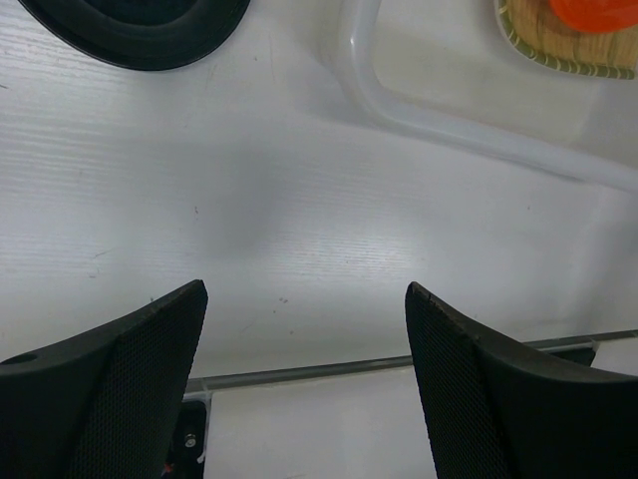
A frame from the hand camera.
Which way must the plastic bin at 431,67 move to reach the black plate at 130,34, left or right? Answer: Left.
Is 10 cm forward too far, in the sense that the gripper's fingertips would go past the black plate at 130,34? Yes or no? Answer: No.
